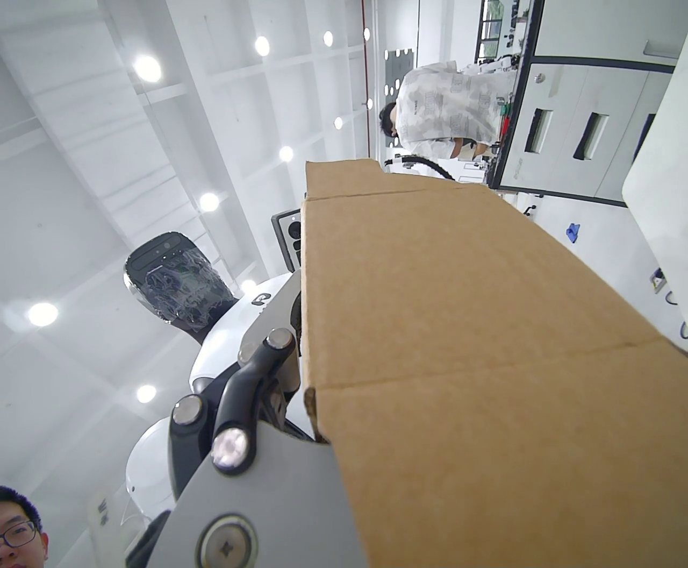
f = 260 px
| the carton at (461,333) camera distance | 0.07m. |
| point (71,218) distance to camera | 3.19m. |
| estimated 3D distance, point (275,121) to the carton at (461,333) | 5.73m. |
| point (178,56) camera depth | 3.60m. |
